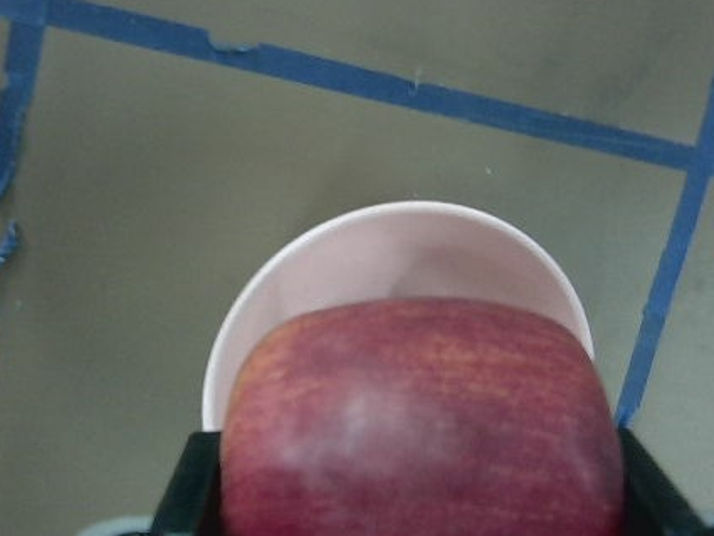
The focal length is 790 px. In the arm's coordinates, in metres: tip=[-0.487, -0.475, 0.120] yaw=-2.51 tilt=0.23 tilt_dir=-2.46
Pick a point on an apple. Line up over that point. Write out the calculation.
Apple: at (422, 459)
Going straight down, the gripper lands at: (408, 471)
Gap right in the image ≈ -0.005 m
Gap up in the image ≈ 0.015 m
Image right, in the arm's axes = (cos(yaw), sin(yaw)) = (cos(-2.51), sin(-2.51)) = (-0.807, -0.590)
Image up, in the arm's axes = (-sin(yaw), cos(yaw)) = (0.590, -0.807)
Move = gap right × image right + gap up × image up = -0.005 × (-0.807, -0.590) + 0.015 × (0.590, -0.807) = (0.013, -0.009) m
Goal = tip + move = (-0.487, -0.475) + (0.013, -0.009) = (-0.474, -0.484) m
Length of the move = √(0.013² + (-0.009)²) = 0.016 m
Lined up to begin with (within 0.02 m)? 0.016 < 0.02, so yes
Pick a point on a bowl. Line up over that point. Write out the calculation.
Bowl: at (303, 286)
Going straight down, the gripper lands at: (408, 471)
Gap right in the image ≈ -0.007 m
Gap up in the image ≈ 0.020 m
Image right, in the arm's axes = (cos(yaw), sin(yaw)) = (cos(-2.51), sin(-2.51)) = (-0.807, -0.590)
Image up, in the arm's axes = (-sin(yaw), cos(yaw)) = (0.590, -0.807)
Move = gap right × image right + gap up × image up = -0.007 × (-0.807, -0.590) + 0.020 × (0.590, -0.807) = (0.017, -0.012) m
Goal = tip + move = (-0.487, -0.475) + (0.017, -0.012) = (-0.470, -0.487) m
Length of the move = √(0.017² + (-0.012)²) = 0.021 m
Lined up to begin with (within 0.02 m)? 0.021 ≥ 0.02, so no
